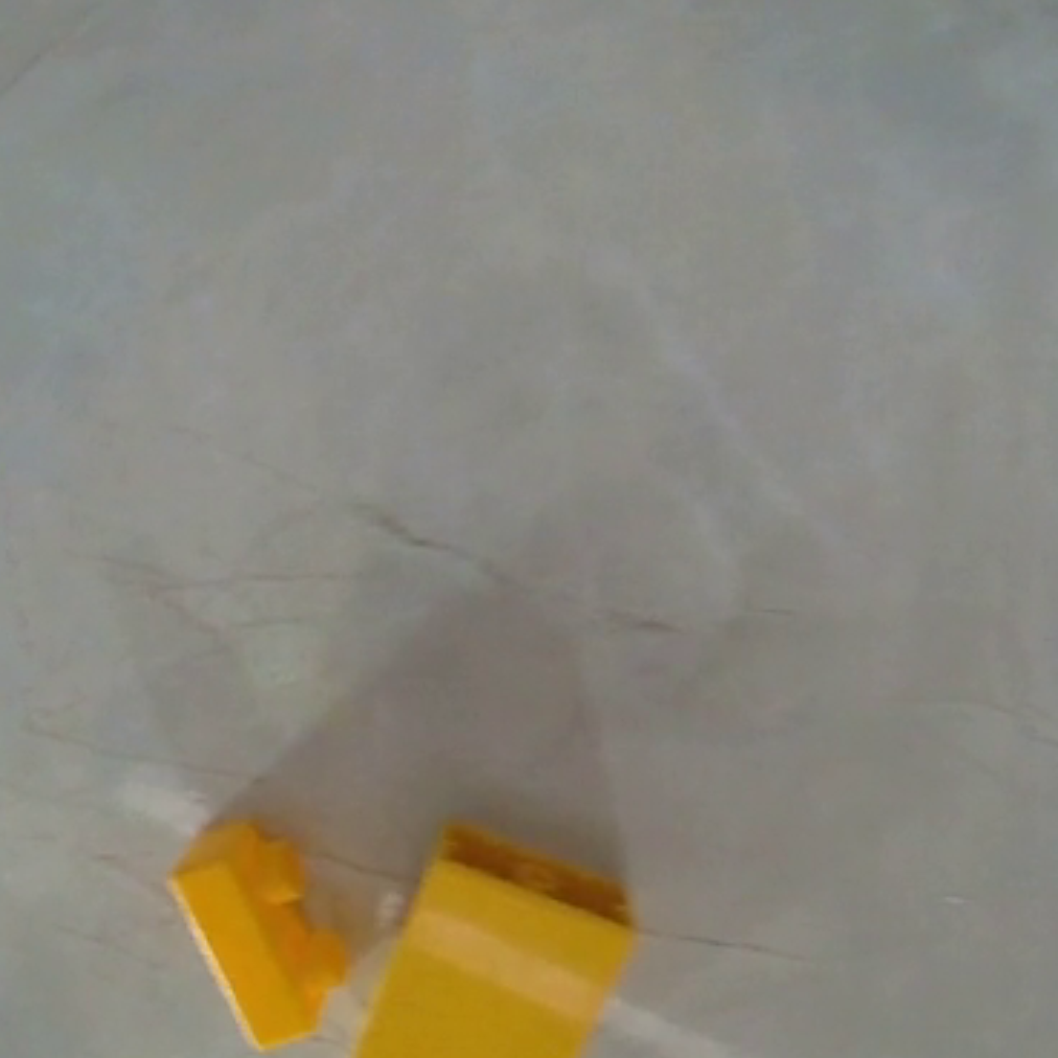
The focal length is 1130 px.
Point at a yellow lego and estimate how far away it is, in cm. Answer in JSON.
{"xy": [516, 944], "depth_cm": 16.5}
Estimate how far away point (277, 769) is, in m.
0.176
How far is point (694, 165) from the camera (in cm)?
15.1
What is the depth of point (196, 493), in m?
0.165
